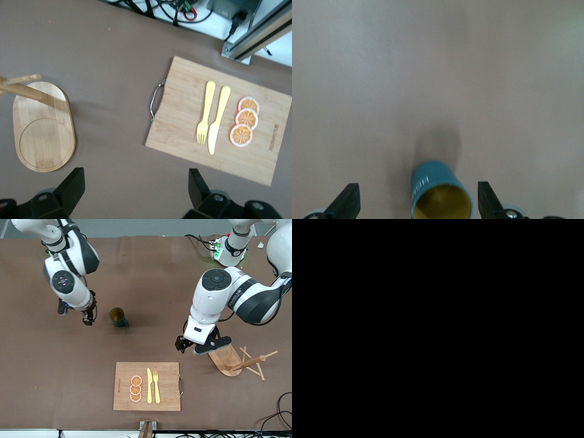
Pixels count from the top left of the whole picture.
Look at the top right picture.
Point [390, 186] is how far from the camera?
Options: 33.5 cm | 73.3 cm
33.5 cm

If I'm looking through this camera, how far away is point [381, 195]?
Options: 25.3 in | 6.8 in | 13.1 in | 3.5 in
13.1 in

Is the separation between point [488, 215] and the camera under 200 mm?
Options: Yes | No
Yes

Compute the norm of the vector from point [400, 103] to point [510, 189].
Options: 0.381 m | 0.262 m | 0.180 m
0.262 m

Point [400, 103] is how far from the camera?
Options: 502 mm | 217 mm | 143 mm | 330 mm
330 mm

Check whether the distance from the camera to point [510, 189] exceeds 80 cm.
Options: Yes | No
No

